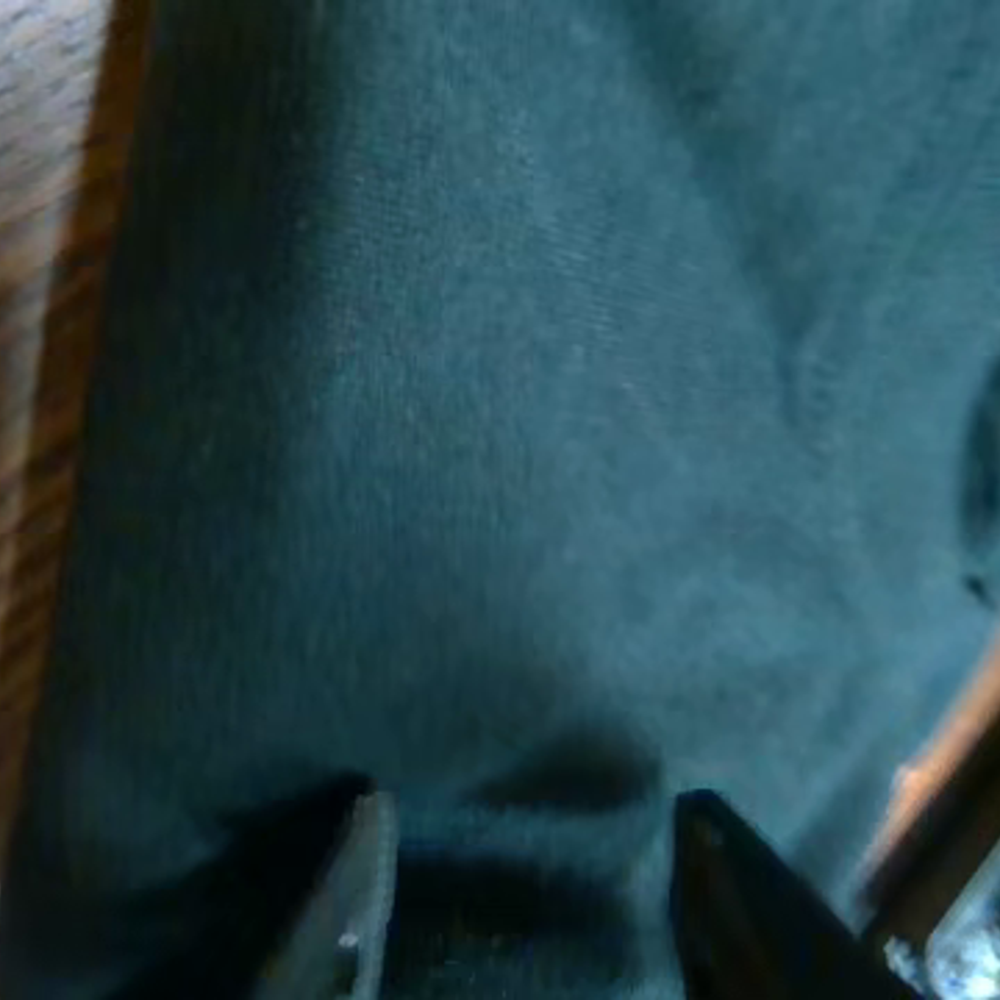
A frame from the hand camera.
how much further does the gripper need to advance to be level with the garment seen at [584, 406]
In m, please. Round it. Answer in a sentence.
The forward distance from the fingertips along the gripper's axis to the garment seen at [584, 406] is 0.05 metres.
